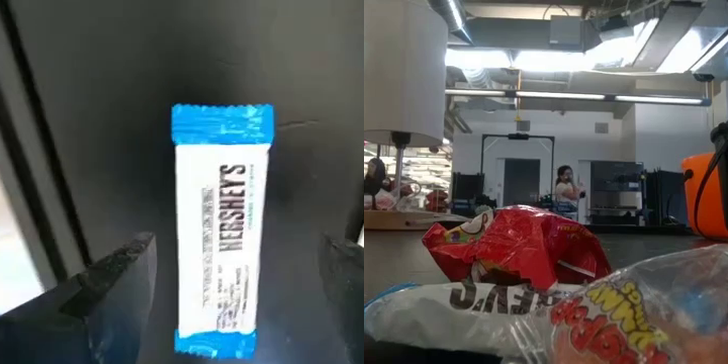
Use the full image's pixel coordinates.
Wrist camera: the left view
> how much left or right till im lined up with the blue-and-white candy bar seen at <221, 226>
Best guess: 0.2 inches left.
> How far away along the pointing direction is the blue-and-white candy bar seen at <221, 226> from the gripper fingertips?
About 0.2 inches, forward only.
